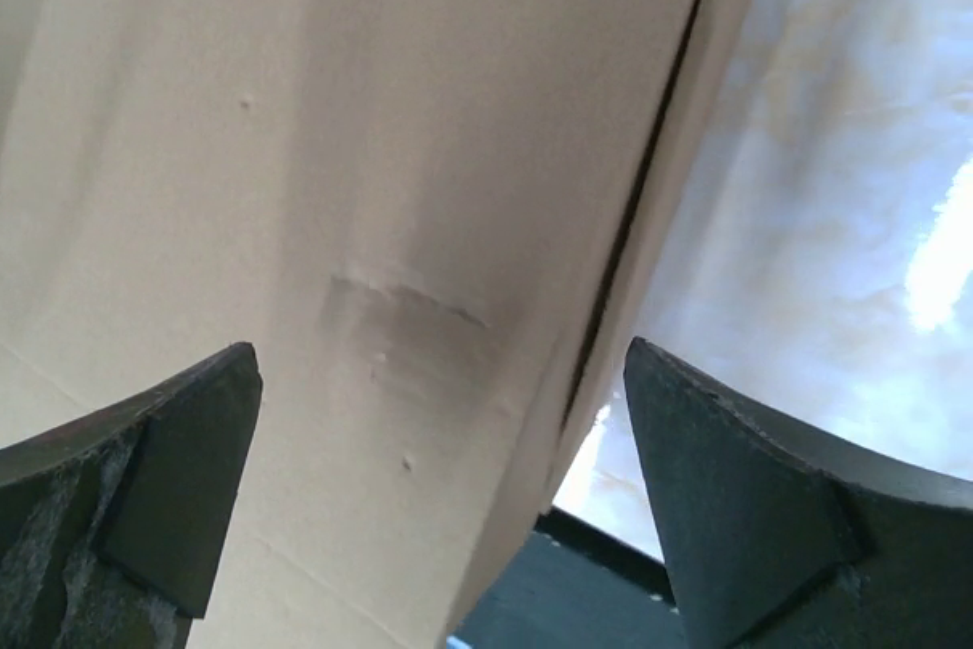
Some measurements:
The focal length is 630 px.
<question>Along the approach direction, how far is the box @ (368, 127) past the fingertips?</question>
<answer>5.0 centimeters</answer>
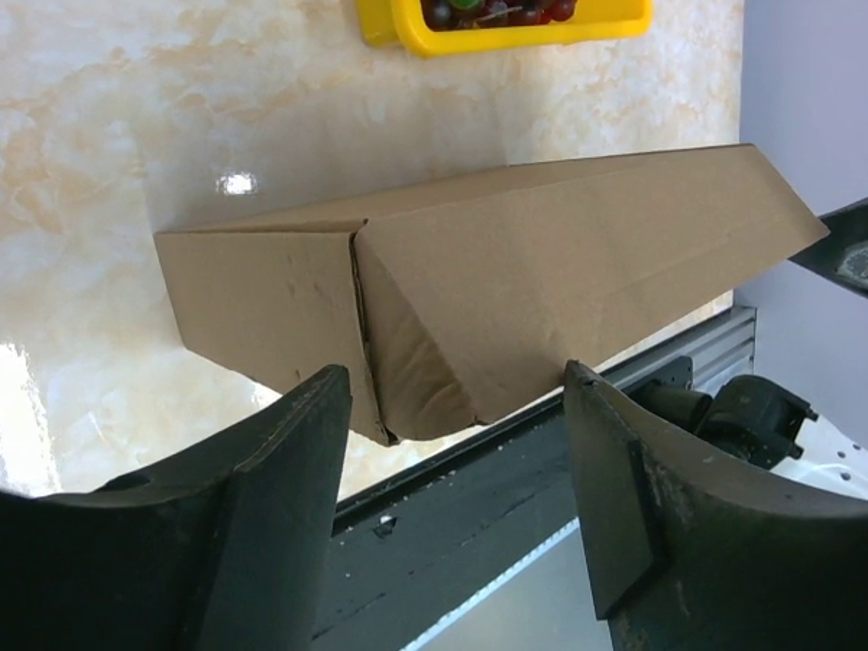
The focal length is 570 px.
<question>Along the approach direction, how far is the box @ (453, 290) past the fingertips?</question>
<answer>1.8 centimeters</answer>
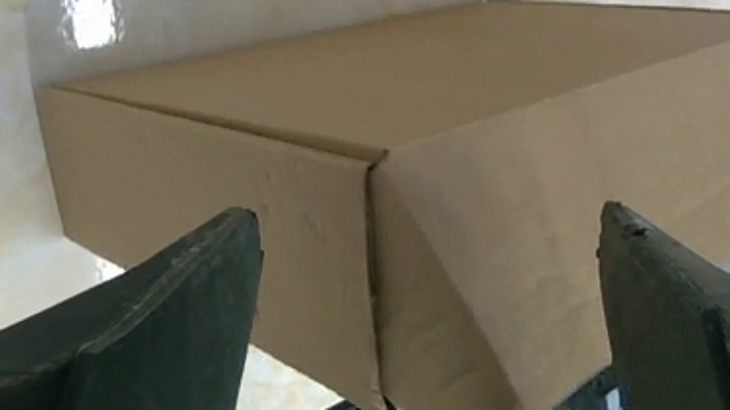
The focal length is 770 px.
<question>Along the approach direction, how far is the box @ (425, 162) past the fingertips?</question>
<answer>1.4 centimeters</answer>
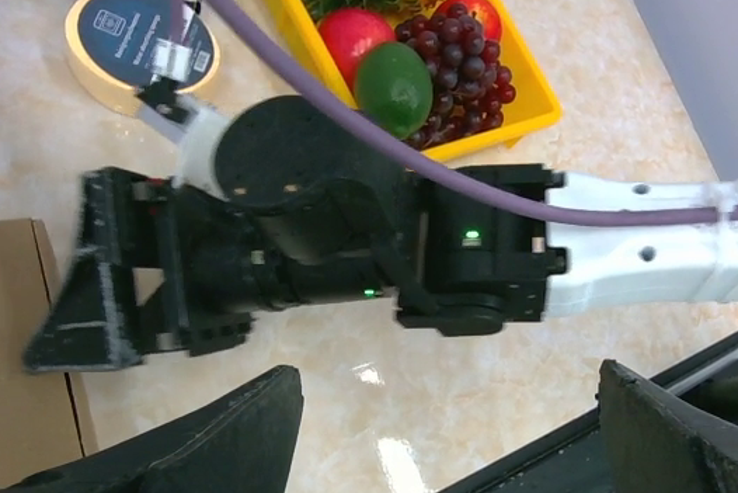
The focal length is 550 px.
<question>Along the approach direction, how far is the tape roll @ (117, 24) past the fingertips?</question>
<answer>35.4 centimeters</answer>
